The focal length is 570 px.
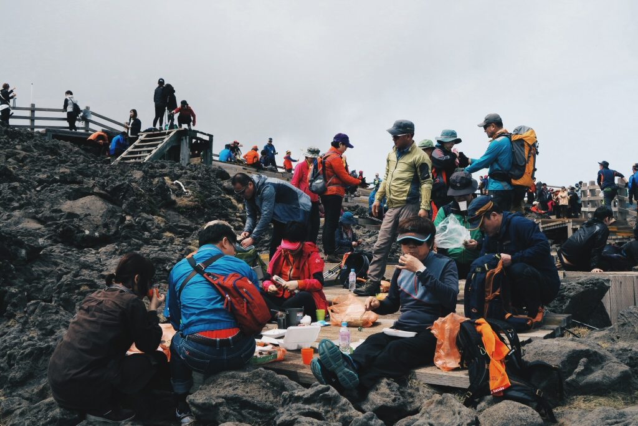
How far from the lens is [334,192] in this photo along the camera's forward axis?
366 inches

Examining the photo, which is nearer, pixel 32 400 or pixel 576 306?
pixel 32 400

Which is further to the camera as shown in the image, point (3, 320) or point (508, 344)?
point (3, 320)

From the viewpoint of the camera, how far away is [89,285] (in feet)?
26.1

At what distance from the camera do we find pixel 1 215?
1162 cm

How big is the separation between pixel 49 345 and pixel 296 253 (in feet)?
8.95

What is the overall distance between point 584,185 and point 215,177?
50.8 ft

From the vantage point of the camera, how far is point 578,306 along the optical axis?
6.84 metres

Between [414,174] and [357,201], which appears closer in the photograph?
[414,174]

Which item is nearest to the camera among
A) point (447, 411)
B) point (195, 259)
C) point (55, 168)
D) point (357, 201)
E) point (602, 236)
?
point (447, 411)

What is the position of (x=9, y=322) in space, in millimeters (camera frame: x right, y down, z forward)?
(-3721, 1312, 6832)

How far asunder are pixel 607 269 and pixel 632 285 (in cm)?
145

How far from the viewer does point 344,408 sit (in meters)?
4.01

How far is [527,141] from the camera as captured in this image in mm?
6906

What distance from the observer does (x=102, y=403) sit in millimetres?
4211

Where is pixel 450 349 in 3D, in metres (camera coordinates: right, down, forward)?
(1.02, 1.06, 4.41)

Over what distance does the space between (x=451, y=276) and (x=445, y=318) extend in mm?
395

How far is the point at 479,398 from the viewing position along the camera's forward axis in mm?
4031

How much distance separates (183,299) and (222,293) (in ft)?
1.14

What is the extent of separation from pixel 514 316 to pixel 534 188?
70.2 feet

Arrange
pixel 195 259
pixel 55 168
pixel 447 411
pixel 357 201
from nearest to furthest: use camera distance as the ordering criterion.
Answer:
pixel 447 411, pixel 195 259, pixel 55 168, pixel 357 201

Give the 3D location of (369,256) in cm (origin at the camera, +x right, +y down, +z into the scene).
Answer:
(81, 70, 918)

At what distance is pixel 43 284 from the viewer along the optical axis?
7.77 metres
